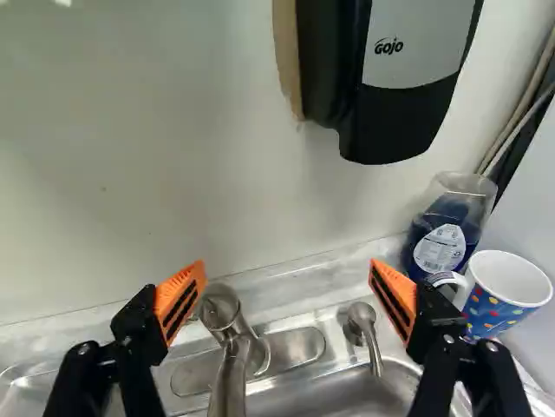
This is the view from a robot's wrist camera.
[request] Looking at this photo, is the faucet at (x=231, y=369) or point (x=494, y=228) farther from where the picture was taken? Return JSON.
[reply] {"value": "point (x=494, y=228)"}
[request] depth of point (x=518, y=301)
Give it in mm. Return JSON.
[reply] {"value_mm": 257}
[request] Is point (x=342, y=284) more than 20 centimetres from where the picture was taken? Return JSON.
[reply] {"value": true}
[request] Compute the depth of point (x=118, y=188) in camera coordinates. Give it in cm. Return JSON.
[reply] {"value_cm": 25.2}
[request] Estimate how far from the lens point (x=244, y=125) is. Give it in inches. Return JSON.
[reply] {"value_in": 9.4}
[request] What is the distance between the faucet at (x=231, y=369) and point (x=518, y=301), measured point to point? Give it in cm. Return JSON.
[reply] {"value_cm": 35.9}
